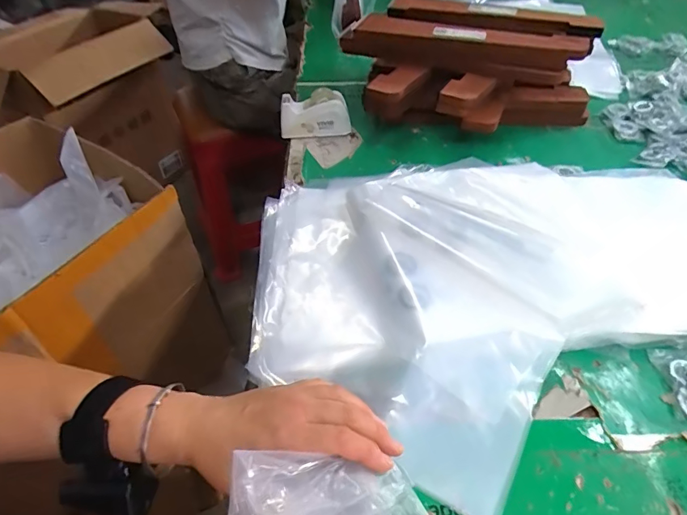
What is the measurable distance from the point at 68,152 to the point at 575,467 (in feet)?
2.589

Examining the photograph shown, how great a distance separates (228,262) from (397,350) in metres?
1.112

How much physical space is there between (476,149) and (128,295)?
58.4 centimetres

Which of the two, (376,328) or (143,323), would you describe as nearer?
(376,328)

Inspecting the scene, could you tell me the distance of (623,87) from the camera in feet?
2.772

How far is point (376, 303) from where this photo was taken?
0.473 meters

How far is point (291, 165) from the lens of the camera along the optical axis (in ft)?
2.254

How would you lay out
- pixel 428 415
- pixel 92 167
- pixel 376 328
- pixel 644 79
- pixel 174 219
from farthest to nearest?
pixel 644 79 → pixel 92 167 → pixel 174 219 → pixel 376 328 → pixel 428 415

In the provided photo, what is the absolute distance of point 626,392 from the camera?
419 mm

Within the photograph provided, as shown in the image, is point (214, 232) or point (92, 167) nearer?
point (92, 167)

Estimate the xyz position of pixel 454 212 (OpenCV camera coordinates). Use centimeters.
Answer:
(13.3, -5.4, 52.4)

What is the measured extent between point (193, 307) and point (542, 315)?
21.65 inches

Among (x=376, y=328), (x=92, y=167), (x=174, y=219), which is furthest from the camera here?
(x=92, y=167)

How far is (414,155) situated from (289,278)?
32.6 centimetres

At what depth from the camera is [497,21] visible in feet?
2.466

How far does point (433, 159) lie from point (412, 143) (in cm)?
4.6

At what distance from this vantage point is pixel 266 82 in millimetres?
1070

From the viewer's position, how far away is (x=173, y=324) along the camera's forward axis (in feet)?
2.357

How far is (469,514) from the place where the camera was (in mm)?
349

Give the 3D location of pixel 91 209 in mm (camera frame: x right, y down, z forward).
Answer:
(-407, -78, 709)

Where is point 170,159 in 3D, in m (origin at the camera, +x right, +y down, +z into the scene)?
(-0.626, -0.353, 1.586)

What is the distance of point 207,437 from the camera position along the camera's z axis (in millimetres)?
331

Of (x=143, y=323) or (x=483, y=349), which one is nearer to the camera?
(x=483, y=349)
